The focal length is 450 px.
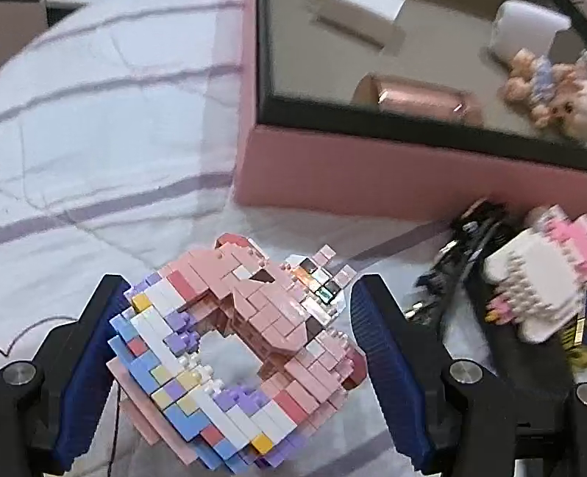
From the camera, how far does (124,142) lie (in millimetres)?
191

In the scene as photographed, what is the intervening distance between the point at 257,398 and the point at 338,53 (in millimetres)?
228

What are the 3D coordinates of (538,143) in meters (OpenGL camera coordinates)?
(0.108, 0.036, -0.173)

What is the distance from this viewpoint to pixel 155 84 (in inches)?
8.46

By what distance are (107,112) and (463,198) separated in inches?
6.74

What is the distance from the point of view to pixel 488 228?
0.622ft

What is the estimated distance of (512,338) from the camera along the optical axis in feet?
0.586

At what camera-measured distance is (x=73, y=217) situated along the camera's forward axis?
0.165 m

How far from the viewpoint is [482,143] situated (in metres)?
0.170

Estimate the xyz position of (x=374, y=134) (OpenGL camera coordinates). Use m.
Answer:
(0.030, 0.038, -0.163)

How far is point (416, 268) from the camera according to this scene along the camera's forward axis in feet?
0.642

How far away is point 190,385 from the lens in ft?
0.286

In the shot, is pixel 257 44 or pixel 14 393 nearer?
pixel 14 393

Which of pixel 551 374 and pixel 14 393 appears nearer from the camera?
pixel 14 393

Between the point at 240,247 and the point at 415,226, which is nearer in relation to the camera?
the point at 240,247

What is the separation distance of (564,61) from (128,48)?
35.5 centimetres

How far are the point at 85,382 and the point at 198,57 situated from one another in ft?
0.663

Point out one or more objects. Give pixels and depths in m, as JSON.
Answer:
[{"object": "rose-gold tin", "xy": [418, 100], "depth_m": 0.182}]
